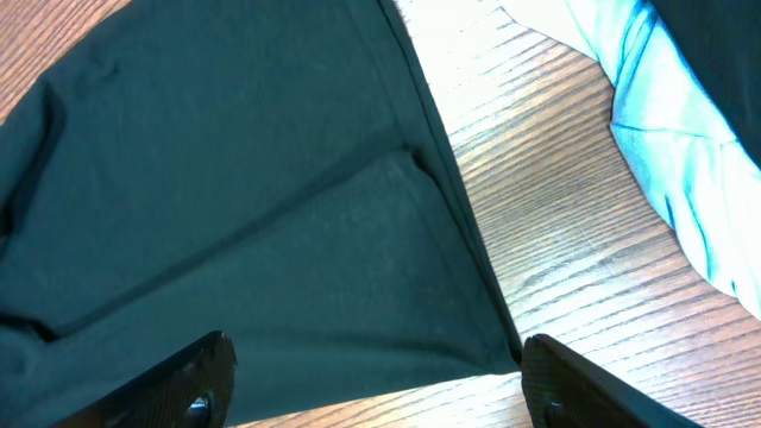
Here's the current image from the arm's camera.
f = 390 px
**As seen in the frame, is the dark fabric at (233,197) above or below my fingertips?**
above

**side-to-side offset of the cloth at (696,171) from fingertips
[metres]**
right by 0.156

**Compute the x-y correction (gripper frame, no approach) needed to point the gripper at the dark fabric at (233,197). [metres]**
left by 0.105, then down by 0.035

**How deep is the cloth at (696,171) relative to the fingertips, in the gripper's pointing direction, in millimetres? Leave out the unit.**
108

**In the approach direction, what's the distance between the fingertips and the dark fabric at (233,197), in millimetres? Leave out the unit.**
186

